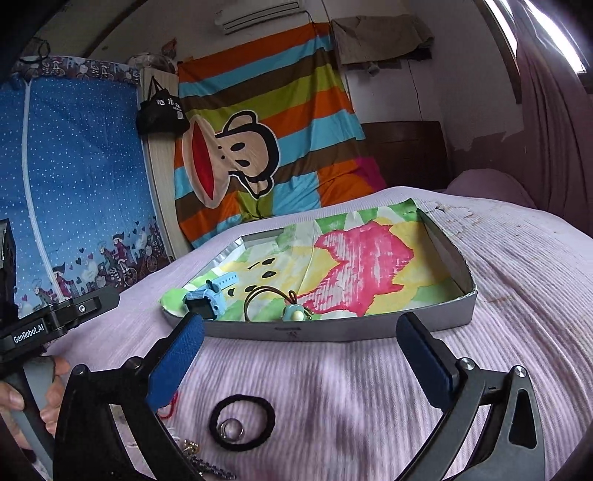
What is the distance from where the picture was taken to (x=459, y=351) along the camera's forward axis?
0.413ft

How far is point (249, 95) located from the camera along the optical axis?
4.433ft

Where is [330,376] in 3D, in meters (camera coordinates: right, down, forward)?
(0.024, 0.097, 0.152)

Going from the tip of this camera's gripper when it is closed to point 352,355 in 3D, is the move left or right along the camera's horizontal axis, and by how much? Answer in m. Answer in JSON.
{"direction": "right", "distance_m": 0.043}

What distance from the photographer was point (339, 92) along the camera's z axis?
4.206ft

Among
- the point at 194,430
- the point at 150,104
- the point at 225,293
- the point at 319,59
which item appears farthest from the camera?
the point at 319,59

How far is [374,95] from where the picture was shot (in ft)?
4.325

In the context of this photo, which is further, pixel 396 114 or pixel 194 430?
pixel 396 114

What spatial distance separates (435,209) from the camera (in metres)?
0.354

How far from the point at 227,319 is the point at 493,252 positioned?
333 mm

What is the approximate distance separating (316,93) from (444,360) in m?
1.643

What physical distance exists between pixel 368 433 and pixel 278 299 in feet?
0.628

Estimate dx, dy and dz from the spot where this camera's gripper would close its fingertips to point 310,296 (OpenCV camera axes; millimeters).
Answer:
(13, 19, 133)

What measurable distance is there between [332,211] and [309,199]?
775 mm

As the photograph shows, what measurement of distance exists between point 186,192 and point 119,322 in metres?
1.279

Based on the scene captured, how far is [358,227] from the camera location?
36.6 cm

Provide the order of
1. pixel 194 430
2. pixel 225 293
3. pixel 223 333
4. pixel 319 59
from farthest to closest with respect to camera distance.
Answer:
pixel 319 59 → pixel 225 293 → pixel 223 333 → pixel 194 430

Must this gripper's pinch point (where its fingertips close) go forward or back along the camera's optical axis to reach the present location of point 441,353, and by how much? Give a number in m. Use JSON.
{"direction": "back", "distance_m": 0.062}

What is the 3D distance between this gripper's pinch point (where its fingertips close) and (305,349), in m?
0.076

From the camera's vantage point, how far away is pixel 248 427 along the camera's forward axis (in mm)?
128

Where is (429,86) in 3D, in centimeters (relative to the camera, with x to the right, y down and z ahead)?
(99.0, -122.7, 117.0)

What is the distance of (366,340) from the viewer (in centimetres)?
17.4

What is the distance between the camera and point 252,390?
0.157 m

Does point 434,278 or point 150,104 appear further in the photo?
point 150,104

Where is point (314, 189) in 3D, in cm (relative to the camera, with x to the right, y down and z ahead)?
(9.1, -33.2, 124.4)

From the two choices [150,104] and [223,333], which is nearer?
[223,333]

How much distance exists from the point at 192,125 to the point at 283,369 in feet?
5.357
